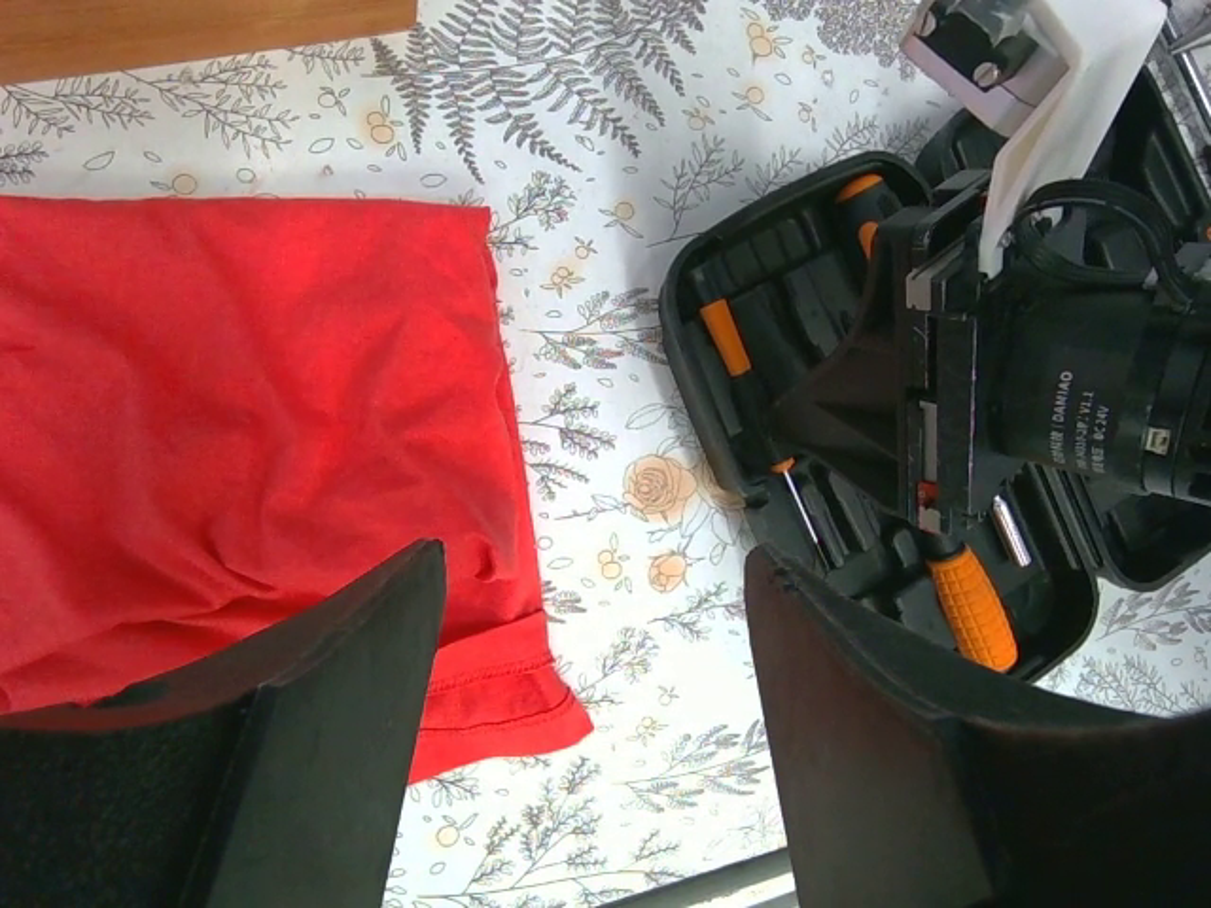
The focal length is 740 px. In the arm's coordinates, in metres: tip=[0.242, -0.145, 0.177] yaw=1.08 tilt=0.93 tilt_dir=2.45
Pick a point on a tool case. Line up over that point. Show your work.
Tool case: at (780, 256)
Going straight down, the gripper lands at: (507, 523)
Offset right in the image ~ 0.124 m
Offset up in the image ~ 0.116 m
Image right, in the arm's axes = (cos(yaw), sin(yaw)) = (cos(1.08), sin(1.08)) = (0.471, 0.882)
Image up, in the arm's axes = (-sin(yaw), cos(yaw)) = (-0.882, 0.471)
Move = offset right * image right + offset up * image up = 0.124 * (0.471, 0.882) + 0.116 * (-0.882, 0.471) = (-0.044, 0.164) m
Target = tip + move = (0.242, -0.145) + (-0.044, 0.164) = (0.198, 0.019) m
Length of the move = sqrt((-0.044)**2 + 0.164**2) = 0.170 m
Lined up before moving (within 0.02 m)? 0.170 >= 0.02, so no
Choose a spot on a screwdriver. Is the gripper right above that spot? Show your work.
Screwdriver: at (716, 313)
Going straight down, the gripper lands at: (507, 523)
Offset right in the image ~ 0.087 m
Offset up in the image ~ 0.086 m
Image right, in the arm's axes = (cos(yaw), sin(yaw)) = (cos(1.08), sin(1.08)) = (0.471, 0.882)
Image up, in the arm's axes = (-sin(yaw), cos(yaw)) = (-0.882, 0.471)
Move = offset right * image right + offset up * image up = 0.087 * (0.471, 0.882) + 0.086 * (-0.882, 0.471) = (-0.035, 0.117) m
Target = tip + move = (0.242, -0.145) + (-0.035, 0.117) = (0.207, -0.028) m
Length of the move = sqrt((-0.035)**2 + 0.117**2) = 0.122 m
Lined up (within 0.02 m)? 0.122 >= 0.02, so no
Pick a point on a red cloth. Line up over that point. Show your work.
Red cloth: at (258, 398)
Going straight down, the gripper lands at: (507, 523)
Offset right in the image ~ -0.089 m
Offset up in the image ~ 0.045 m
Image right, in the arm's axes = (cos(yaw), sin(yaw)) = (cos(1.08), sin(1.08)) = (0.471, 0.882)
Image up, in the arm's axes = (-sin(yaw), cos(yaw)) = (-0.882, 0.471)
Move = offset right * image right + offset up * image up = -0.089 * (0.471, 0.882) + 0.045 * (-0.882, 0.471) = (-0.082, -0.057) m
Target = tip + move = (0.242, -0.145) + (-0.082, -0.057) = (0.160, -0.202) m
Length of the move = sqrt((-0.082)**2 + (-0.057)**2) = 0.100 m
Lined up before moving (within 0.02 m)? 0.100 >= 0.02, so no
